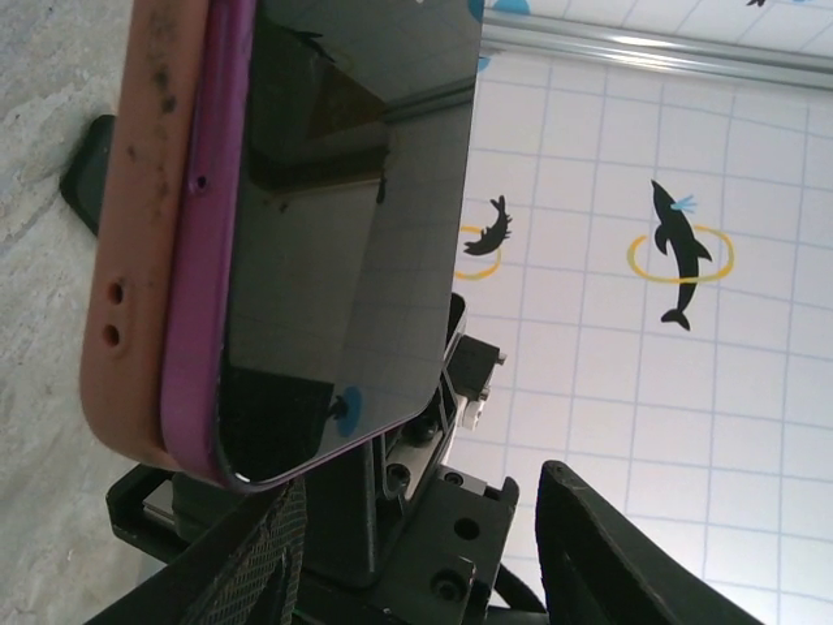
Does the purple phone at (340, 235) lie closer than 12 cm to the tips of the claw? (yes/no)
Yes
